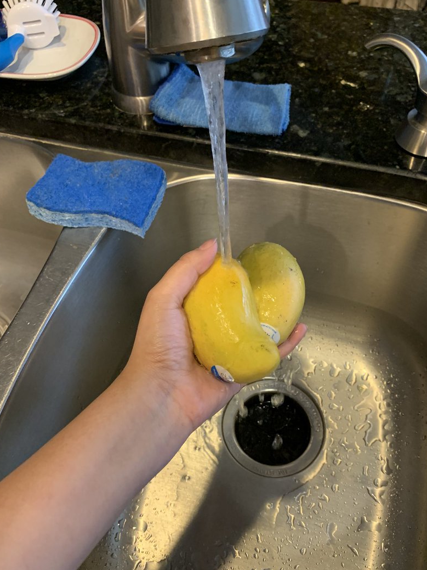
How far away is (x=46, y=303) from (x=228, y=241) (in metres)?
0.24

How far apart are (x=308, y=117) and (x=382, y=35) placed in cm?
15

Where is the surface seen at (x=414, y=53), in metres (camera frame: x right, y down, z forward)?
(0.26, -0.30, 0.59)

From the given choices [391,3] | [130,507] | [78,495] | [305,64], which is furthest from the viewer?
[391,3]

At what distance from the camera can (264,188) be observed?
0.71 meters

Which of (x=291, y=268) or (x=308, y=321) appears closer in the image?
(x=291, y=268)

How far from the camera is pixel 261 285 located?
0.56 metres

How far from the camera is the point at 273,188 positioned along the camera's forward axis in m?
0.70

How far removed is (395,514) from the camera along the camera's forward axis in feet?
2.06

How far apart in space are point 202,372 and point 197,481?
0.20 meters

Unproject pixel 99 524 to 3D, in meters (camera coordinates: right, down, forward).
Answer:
(-0.11, 0.23, 0.43)

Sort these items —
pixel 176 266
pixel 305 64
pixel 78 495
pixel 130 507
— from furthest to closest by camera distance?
1. pixel 305 64
2. pixel 130 507
3. pixel 176 266
4. pixel 78 495

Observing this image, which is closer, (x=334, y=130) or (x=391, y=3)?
(x=334, y=130)

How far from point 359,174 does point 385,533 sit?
50cm

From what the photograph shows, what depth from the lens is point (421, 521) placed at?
604 millimetres

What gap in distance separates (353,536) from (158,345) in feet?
1.26

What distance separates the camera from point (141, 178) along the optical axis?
67 cm

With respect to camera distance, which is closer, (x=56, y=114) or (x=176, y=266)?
(x=176, y=266)

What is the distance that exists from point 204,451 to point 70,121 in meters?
0.55

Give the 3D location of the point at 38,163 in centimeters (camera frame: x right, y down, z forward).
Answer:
(-29, -20, 77)

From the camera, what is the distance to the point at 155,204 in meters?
0.66

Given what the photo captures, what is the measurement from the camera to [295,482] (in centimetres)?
67

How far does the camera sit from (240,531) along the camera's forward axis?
2.08ft
